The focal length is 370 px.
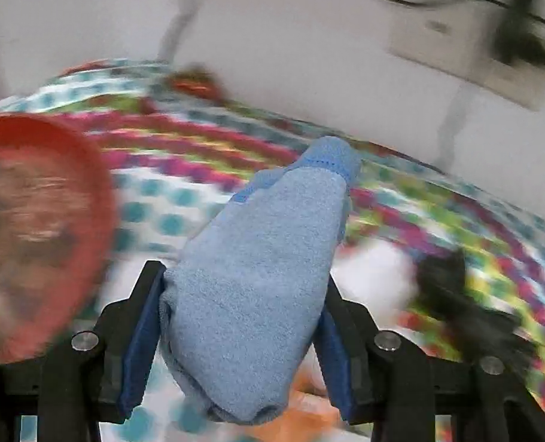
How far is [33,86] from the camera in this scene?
25.19 inches

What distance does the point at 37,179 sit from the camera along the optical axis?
1.006ft

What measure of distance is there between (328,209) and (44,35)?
0.688 meters

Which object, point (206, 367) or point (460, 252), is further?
point (460, 252)

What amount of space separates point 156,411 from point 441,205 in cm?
31.8

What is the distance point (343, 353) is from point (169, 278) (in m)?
0.053

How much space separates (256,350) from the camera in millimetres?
95

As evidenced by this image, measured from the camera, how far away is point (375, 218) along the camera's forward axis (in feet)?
1.092

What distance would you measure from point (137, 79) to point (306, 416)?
1.378 feet

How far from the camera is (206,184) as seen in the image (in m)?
0.337

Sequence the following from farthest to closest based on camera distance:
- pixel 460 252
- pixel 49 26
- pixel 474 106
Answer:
pixel 49 26, pixel 474 106, pixel 460 252

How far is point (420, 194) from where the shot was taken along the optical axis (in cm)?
36.3

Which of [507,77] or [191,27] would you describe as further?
[191,27]

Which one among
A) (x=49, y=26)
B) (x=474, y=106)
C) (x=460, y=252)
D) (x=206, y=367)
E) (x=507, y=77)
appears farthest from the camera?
(x=49, y=26)

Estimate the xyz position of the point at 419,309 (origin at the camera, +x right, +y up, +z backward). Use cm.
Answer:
(11.5, -7.1, -26.8)

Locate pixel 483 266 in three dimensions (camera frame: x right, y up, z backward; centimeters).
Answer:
(19.8, -4.7, -30.4)

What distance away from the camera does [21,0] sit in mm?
493

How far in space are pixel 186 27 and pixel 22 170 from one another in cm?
27.0

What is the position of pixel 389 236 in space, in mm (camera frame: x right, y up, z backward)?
(105, -15, -319)

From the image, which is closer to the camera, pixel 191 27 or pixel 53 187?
pixel 53 187

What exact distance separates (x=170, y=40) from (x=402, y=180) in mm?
344

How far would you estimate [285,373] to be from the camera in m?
0.094

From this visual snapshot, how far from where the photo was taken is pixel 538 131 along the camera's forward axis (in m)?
0.313
